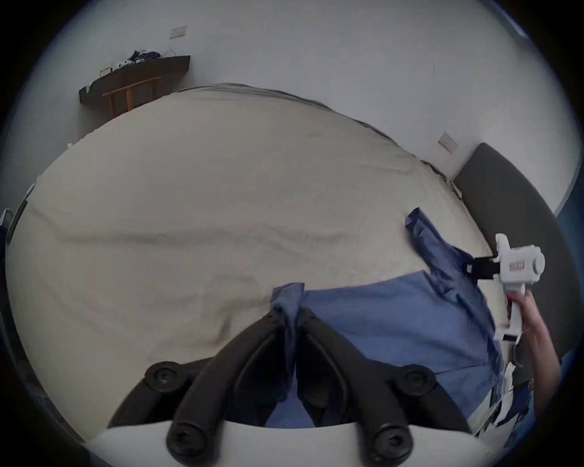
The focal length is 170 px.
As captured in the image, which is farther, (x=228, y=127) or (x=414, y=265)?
(x=228, y=127)

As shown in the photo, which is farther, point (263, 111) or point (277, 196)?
point (263, 111)

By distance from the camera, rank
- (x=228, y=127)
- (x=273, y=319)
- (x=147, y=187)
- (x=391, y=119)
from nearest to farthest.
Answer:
(x=273, y=319), (x=147, y=187), (x=228, y=127), (x=391, y=119)

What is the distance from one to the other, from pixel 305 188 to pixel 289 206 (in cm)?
6.2

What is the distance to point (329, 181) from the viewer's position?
13.41 inches

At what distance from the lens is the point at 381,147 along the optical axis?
68.8cm

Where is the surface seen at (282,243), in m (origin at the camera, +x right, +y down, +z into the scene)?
(-0.012, 0.011, 0.218)

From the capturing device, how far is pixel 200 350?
12.0cm

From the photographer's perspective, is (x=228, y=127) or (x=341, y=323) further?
(x=228, y=127)

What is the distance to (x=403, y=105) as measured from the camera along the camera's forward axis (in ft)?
2.48

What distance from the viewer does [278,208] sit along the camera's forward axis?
25.3 cm

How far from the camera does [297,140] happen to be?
43.0cm

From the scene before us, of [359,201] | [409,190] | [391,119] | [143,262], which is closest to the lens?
[143,262]

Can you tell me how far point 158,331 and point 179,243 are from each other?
10.1 centimetres

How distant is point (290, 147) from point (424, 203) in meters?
0.46

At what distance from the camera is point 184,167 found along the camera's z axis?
0.830ft

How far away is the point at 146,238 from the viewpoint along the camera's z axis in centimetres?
16.2

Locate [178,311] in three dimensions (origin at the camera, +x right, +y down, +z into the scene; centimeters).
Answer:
(-11.1, 7.5, 13.4)

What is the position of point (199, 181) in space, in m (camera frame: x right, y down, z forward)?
(-0.147, -0.083, 0.241)

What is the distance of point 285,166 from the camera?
327mm

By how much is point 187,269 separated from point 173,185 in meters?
0.15

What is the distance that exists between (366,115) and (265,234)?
1.16 m

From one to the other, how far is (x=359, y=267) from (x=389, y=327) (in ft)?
0.31
